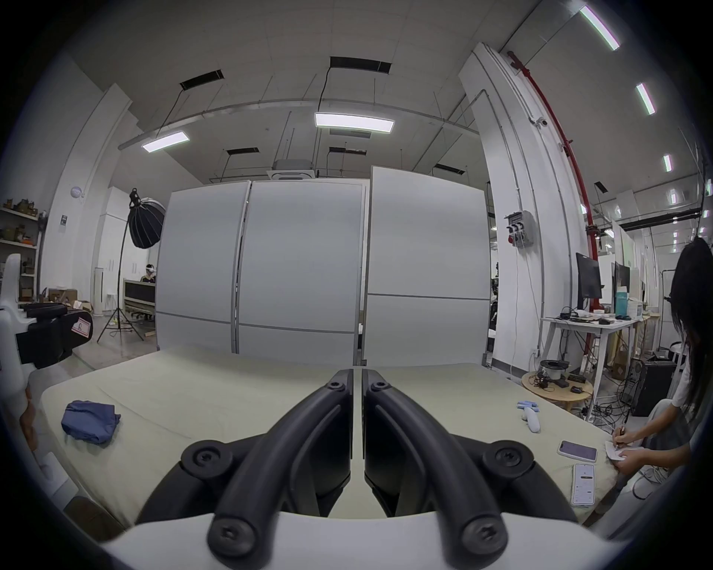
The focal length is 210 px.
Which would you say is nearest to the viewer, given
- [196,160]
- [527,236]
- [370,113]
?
[527,236]

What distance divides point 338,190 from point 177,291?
170.6 centimetres

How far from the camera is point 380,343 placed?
5.274 feet

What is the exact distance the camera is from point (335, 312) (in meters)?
1.599

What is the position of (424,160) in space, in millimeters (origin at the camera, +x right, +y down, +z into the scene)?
(2342, -4292, 6187)

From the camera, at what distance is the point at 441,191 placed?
172.3 centimetres

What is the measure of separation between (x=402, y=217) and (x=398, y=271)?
1.505 feet

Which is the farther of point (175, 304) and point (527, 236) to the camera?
point (527, 236)

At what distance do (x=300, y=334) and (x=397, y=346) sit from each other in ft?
2.502

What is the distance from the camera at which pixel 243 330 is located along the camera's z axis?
1526 millimetres

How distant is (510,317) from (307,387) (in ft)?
7.959

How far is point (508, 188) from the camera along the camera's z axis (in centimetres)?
209.5

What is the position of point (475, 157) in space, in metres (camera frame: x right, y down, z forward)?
(3.969, -4.268, 5.436)

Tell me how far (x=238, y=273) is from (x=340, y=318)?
906 mm

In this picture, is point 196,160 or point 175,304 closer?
point 175,304

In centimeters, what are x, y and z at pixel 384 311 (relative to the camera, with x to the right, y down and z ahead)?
(21.6, 19.8, 162.1)

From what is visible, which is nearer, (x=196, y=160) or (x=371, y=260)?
(x=371, y=260)

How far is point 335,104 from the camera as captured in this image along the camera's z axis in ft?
9.986

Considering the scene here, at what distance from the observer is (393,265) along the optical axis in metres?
1.645

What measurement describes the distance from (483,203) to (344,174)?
694.8 cm

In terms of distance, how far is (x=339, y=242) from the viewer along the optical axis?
1623 millimetres

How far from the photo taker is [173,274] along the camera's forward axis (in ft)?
4.825

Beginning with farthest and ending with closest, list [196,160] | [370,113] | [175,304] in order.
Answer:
[196,160] → [370,113] → [175,304]
